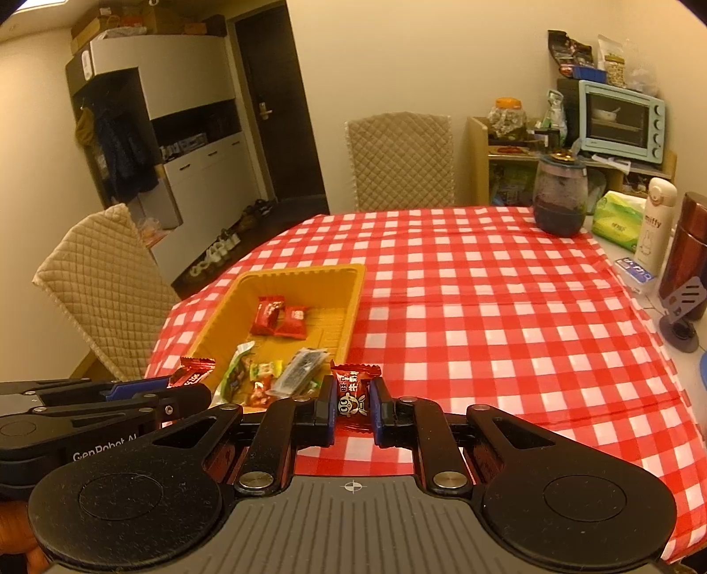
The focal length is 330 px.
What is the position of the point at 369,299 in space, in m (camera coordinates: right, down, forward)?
(0.027, -0.008, 0.528)

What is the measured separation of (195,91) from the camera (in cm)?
213.5

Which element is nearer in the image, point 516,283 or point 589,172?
point 516,283

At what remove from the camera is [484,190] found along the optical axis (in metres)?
1.156

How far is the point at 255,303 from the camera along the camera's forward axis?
0.534m

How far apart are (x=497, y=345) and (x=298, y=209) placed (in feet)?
10.002

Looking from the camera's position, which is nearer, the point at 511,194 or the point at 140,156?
the point at 511,194

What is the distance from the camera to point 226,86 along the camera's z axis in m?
2.503

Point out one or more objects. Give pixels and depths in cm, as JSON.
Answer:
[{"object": "orange plastic tray", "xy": [354, 305], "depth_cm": 41.6}, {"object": "red-checked bench", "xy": [486, 318], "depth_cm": 44.8}, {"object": "small red wrapped candy", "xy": [354, 391], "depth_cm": 12.9}]

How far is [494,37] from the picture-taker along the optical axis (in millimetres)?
992

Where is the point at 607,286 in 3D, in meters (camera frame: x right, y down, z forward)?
(0.434, -0.031, 0.437)

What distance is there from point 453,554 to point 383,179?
4.568 feet

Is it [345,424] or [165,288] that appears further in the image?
[165,288]

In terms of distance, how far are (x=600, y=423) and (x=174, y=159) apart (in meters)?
2.718

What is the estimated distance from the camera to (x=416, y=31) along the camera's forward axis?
1.059 meters

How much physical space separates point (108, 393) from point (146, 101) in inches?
97.31

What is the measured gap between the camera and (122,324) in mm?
861

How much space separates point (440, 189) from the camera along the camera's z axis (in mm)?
1285
